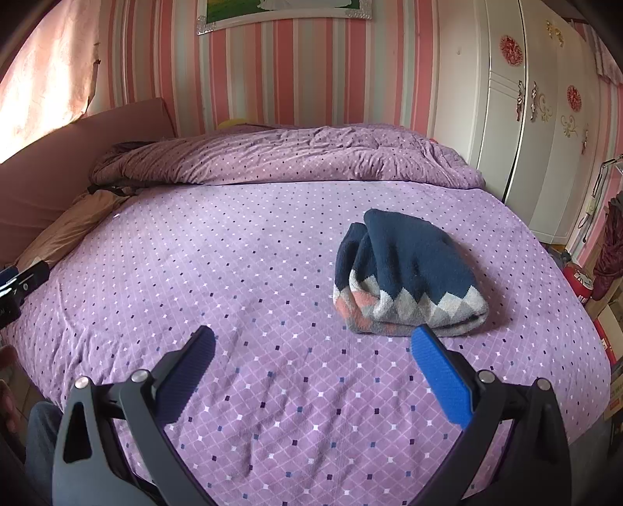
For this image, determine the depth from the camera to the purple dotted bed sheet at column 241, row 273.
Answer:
50.8 centimeters
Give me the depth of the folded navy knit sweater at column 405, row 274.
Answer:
37.8 centimeters
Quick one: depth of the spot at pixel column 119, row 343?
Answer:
33.0 centimeters
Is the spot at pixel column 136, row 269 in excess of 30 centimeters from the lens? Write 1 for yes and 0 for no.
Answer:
1
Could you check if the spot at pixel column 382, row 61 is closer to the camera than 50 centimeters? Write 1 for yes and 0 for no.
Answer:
0
